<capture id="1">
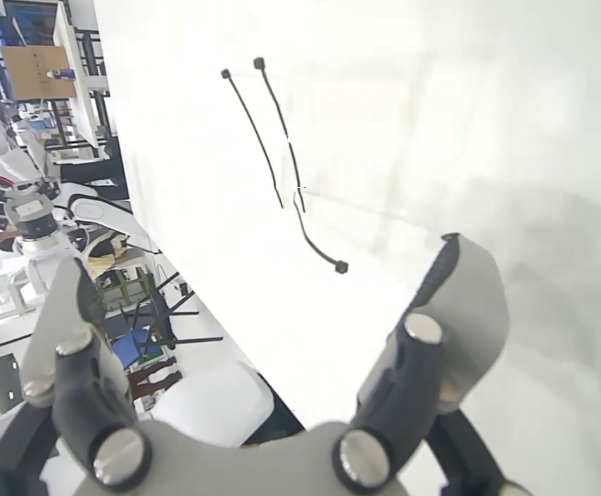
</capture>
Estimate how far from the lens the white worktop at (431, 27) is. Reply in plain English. The depth of the white worktop at (431, 27) is 13.1 cm.
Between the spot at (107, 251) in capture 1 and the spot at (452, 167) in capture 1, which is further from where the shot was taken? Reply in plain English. Measured from the camera, the farther of the spot at (452, 167) in capture 1 and the spot at (107, 251) in capture 1 is the spot at (107, 251) in capture 1.
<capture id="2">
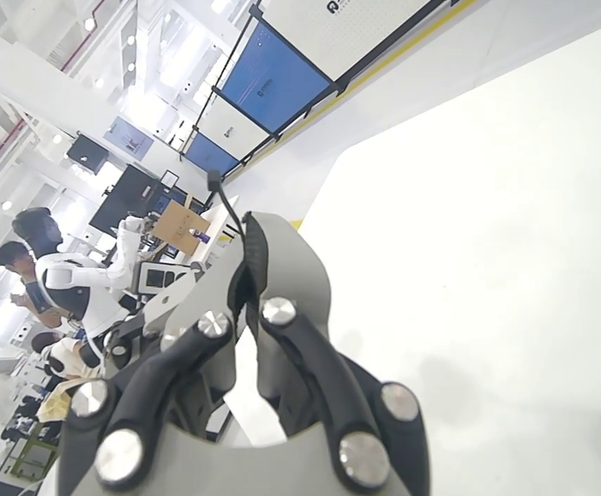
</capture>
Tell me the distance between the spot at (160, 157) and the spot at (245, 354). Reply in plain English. The spot at (160, 157) and the spot at (245, 354) are 494.8 cm apart.
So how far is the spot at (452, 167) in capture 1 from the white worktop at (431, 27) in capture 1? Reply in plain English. The segment joining the spot at (452, 167) in capture 1 and the white worktop at (431, 27) in capture 1 has a length of 5.5 cm.
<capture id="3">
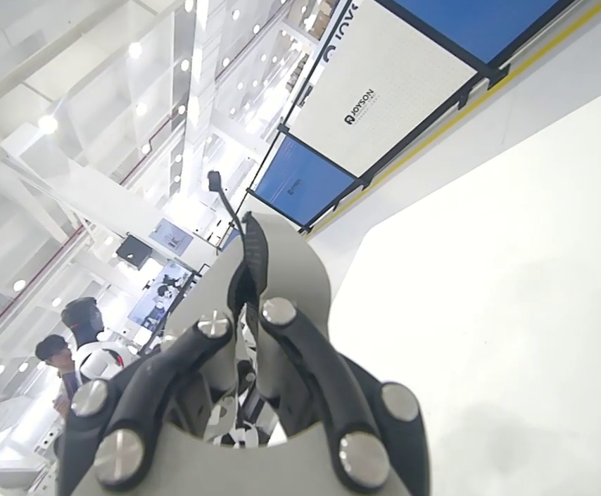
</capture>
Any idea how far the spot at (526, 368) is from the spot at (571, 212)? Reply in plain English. In the real scene, the spot at (526, 368) and the spot at (571, 212) are separated by 16.4 cm, point to point.
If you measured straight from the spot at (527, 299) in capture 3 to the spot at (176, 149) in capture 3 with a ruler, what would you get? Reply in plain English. The 3D distance between the spot at (527, 299) in capture 3 and the spot at (176, 149) in capture 3 comes to 834.9 cm.
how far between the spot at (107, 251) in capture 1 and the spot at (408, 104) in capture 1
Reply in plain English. The straight-line distance between the spot at (107, 251) in capture 1 and the spot at (408, 104) in capture 1 is 339.7 cm.
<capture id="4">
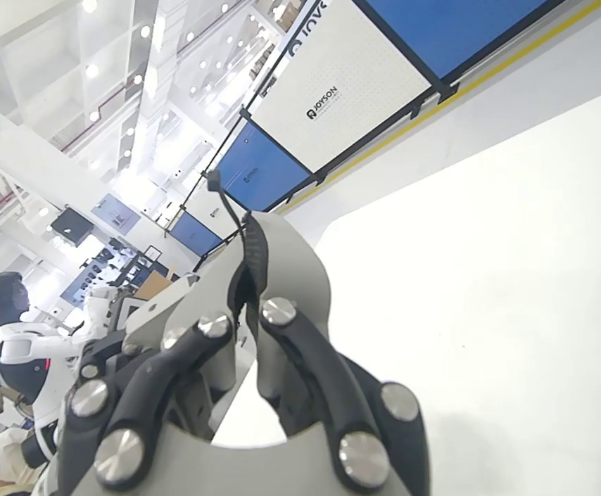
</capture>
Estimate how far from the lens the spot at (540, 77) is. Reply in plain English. The camera sees the spot at (540, 77) at a depth of 168.6 cm.
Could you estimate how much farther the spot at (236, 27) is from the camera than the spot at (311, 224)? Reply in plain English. The spot at (236, 27) sits deeper in the scene than the spot at (311, 224), by 468.6 cm.
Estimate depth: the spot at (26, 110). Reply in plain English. The spot at (26, 110) appears at a camera distance of 520.0 cm.
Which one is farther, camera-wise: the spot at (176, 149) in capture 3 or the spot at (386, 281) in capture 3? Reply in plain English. Out of the spot at (176, 149) in capture 3 and the spot at (386, 281) in capture 3, the one further from the camera is the spot at (176, 149) in capture 3.
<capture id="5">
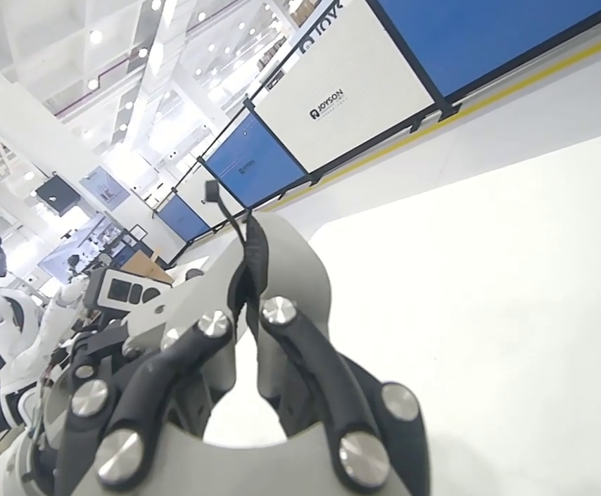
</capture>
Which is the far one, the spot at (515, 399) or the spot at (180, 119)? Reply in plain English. Of the spot at (515, 399) and the spot at (180, 119), the camera is farther from the spot at (180, 119).
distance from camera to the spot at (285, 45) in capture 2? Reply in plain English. From where the picture was taken, the spot at (285, 45) in capture 2 is about 280.4 cm away.
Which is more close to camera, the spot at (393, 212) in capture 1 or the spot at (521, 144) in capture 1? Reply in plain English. Comparing the spot at (393, 212) in capture 1 and the spot at (521, 144) in capture 1, the smaller distance from the camera belongs to the spot at (521, 144) in capture 1.
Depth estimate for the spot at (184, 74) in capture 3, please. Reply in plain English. Measured from the camera, the spot at (184, 74) in capture 3 is 719.8 cm away.
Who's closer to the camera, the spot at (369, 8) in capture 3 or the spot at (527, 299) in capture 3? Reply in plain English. Between the spot at (369, 8) in capture 3 and the spot at (527, 299) in capture 3, the one closer to the camera is the spot at (527, 299) in capture 3.
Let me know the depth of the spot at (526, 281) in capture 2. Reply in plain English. From where the picture was taken, the spot at (526, 281) in capture 2 is about 30.0 cm away.
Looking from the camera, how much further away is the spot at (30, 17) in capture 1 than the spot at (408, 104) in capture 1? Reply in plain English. Along the depth axis, the spot at (30, 17) in capture 1 lies beyond the spot at (408, 104) in capture 1 by 303.7 cm.
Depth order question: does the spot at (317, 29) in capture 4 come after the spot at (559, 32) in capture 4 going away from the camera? Yes.
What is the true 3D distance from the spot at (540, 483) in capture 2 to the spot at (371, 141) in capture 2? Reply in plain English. Straight-line distance, the spot at (540, 483) in capture 2 to the spot at (371, 141) in capture 2: 56.7 cm.
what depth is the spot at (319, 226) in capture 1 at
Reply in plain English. Along the camera's viewing axis, the spot at (319, 226) in capture 1 is 21.5 cm out.
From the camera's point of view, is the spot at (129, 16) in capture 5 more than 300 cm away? Yes.
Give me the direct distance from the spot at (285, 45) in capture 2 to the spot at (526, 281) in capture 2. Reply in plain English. The vector from the spot at (285, 45) in capture 2 to the spot at (526, 281) in capture 2 has a length of 312.9 cm.
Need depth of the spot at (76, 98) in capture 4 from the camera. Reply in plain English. The depth of the spot at (76, 98) in capture 4 is 601.4 cm.
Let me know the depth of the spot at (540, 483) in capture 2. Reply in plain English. Measured from the camera, the spot at (540, 483) in capture 2 is 22.7 cm away.
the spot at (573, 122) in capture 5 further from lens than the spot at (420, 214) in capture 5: Yes.
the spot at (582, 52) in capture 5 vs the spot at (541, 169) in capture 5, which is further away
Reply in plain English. In terms of distance to the camera, between the spot at (582, 52) in capture 5 and the spot at (541, 169) in capture 5 the larger belongs to the spot at (582, 52) in capture 5.
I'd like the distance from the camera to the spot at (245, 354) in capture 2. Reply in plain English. The spot at (245, 354) in capture 2 appears at a camera distance of 58.8 cm.
